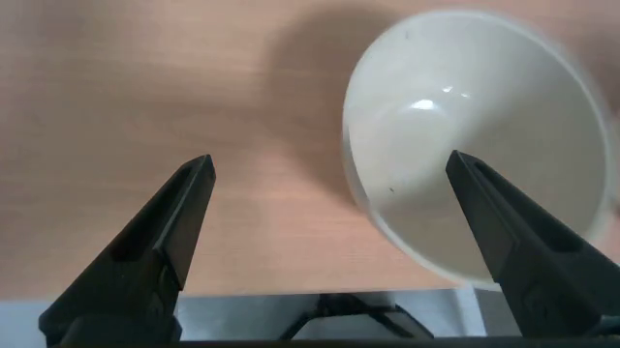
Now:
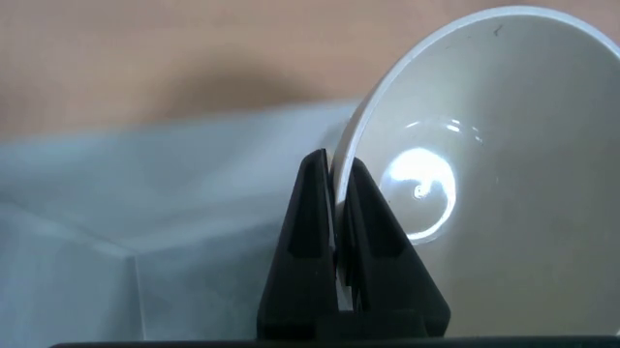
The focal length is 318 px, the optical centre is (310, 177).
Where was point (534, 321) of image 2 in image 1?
out of view
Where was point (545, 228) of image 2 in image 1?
out of view
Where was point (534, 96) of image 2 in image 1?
out of view
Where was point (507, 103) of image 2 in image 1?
out of view
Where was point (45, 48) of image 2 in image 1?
[69, 261]
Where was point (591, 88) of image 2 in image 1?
out of view
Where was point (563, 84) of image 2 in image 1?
out of view
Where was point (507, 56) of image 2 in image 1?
out of view
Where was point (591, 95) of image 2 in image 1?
out of view
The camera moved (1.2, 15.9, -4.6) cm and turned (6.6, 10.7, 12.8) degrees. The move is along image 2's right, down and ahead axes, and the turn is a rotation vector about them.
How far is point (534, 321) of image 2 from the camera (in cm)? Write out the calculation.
Same point in image 1: out of view, so can't triangulate
Depth by eye ≈ 13.7 cm
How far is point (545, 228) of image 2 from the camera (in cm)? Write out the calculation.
Same point in image 1: out of view, so can't triangulate
Depth by eye ≈ 15.1 cm
